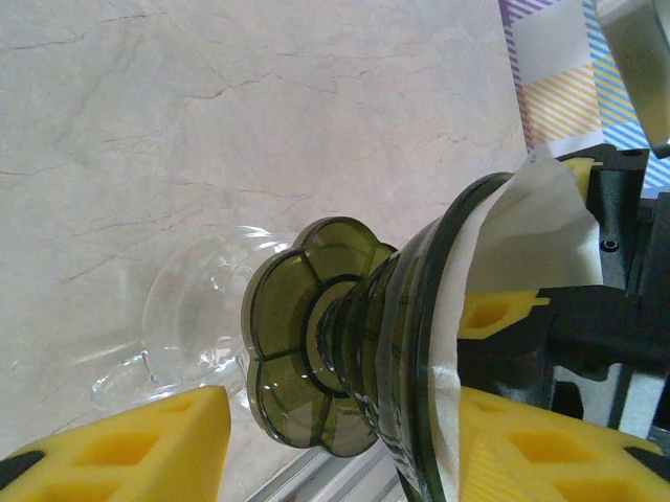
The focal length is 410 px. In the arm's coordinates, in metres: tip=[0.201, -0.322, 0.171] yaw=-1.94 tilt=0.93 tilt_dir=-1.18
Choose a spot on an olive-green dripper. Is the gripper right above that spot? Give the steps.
Olive-green dripper: at (345, 346)
Where the gripper would land: (116, 354)
Gap right in the picture ≈ 0.031 m
Gap up in the picture ≈ 0.010 m
Picture right, in the arm's axes = (cos(yaw), sin(yaw)) = (cos(-1.94), sin(-1.94)) = (-0.361, -0.933)
Picture up, in the arm's axes = (-sin(yaw), cos(yaw)) = (0.933, -0.361)
Move = gap right × picture right + gap up × picture up = 0.031 × (-0.361, -0.933) + 0.010 × (0.933, -0.361) = (-0.002, -0.033) m
Goal = tip + move = (0.201, -0.322) + (-0.002, -0.033) = (0.199, -0.355) m
Length of the move = √((-0.002)² + (-0.033)²) = 0.033 m
Lined up (within 0.02 m)? 0.033 ≥ 0.02, so no
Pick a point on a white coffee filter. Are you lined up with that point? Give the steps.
White coffee filter: at (523, 241)
Where the gripper would land: (116, 354)
Gap right in the picture ≈ 0.059 m
Gap up in the picture ≈ 0.041 m
Picture right, in the arm's axes = (cos(yaw), sin(yaw)) = (cos(-1.94), sin(-1.94)) = (-0.361, -0.933)
Picture up, in the arm's axes = (-sin(yaw), cos(yaw)) = (0.933, -0.361)
Move = gap right × picture right + gap up × picture up = 0.059 × (-0.361, -0.933) + 0.041 × (0.933, -0.361) = (0.017, -0.070) m
Goal = tip + move = (0.201, -0.322) + (0.017, -0.070) = (0.218, -0.392) m
Length of the move = √(0.017² + (-0.070)²) = 0.072 m
Lined up (within 0.02 m)? 0.072 ≥ 0.02, so no
